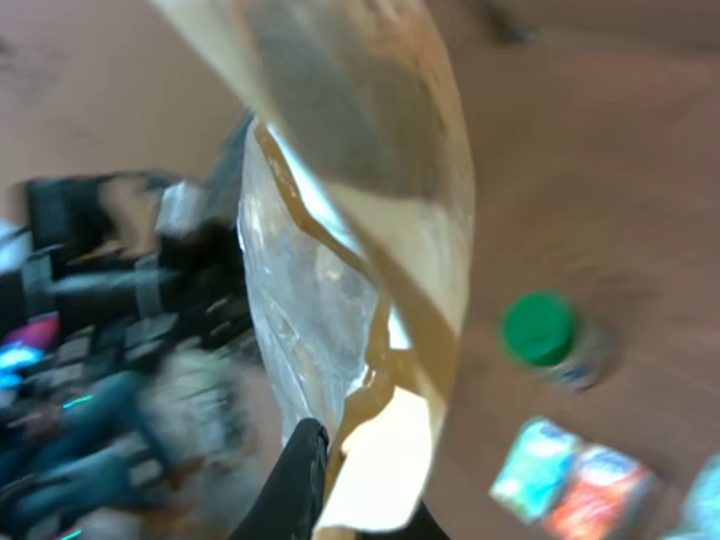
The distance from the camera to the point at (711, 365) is 385 mm.
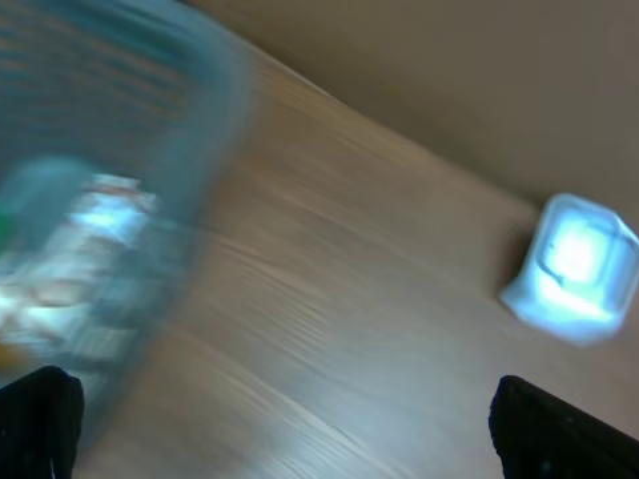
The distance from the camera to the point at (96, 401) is 420 mm.
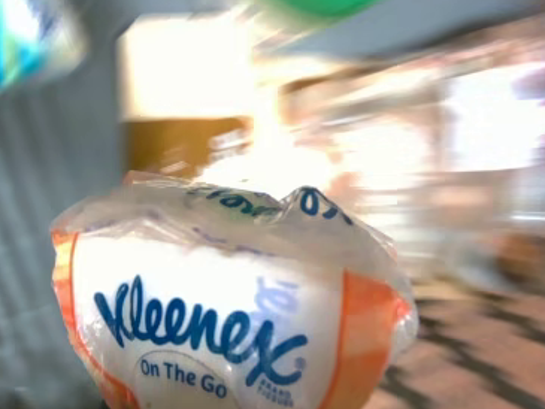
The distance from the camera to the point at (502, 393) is 211 mm.
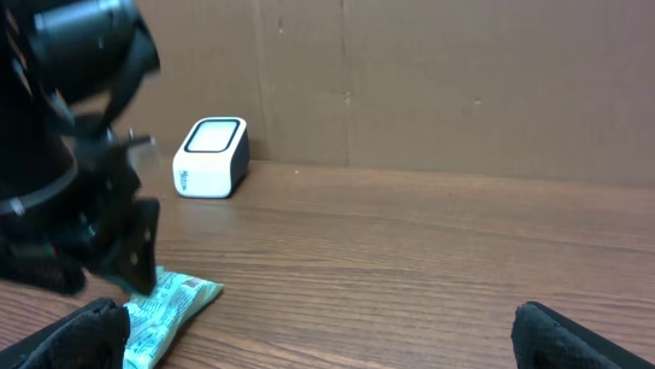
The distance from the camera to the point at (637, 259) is 399 mm.
